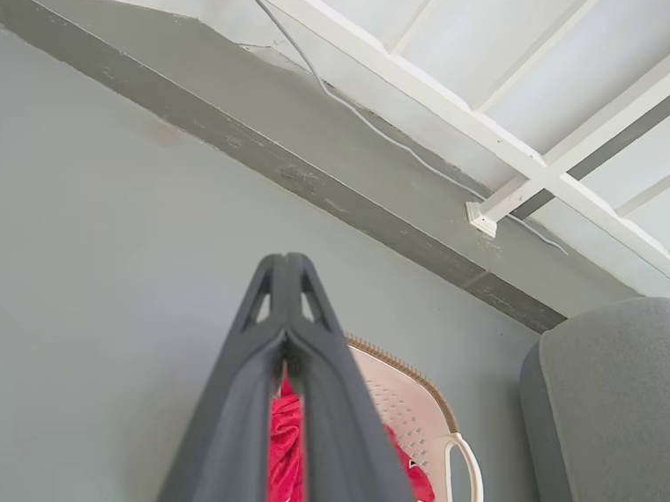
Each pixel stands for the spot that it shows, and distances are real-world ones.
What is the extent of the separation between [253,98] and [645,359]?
727 mm

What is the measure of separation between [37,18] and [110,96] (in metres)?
0.159

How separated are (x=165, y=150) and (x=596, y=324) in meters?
0.738

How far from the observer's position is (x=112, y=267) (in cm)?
51.1

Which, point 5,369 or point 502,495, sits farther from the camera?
point 502,495

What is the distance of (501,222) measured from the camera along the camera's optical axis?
108.3cm

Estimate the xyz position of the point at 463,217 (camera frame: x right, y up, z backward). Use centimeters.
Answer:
(27.4, 7.5, -98.7)

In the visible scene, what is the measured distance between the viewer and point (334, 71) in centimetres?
98.6

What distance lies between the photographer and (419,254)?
0.889 metres

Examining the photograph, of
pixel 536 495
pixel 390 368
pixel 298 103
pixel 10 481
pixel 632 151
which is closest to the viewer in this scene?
pixel 10 481

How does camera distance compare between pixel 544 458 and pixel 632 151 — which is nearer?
pixel 544 458

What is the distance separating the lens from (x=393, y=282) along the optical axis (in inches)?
32.52

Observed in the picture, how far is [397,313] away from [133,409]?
1.556ft

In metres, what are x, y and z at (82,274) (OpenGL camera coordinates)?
(-0.307, -0.029, -0.484)

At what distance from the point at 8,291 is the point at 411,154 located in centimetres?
84.1

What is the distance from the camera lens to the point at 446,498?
1.565ft

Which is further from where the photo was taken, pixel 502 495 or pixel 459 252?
pixel 459 252

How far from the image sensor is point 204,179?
69.2cm

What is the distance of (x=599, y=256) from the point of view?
1295 mm

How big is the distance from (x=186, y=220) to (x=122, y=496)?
368 millimetres

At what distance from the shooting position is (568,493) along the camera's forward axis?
63.1 centimetres

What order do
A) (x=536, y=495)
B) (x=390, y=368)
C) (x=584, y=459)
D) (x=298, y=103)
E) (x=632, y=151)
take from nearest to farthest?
(x=390, y=368)
(x=584, y=459)
(x=536, y=495)
(x=298, y=103)
(x=632, y=151)

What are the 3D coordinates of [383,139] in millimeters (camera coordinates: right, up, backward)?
(106, 252, -988)
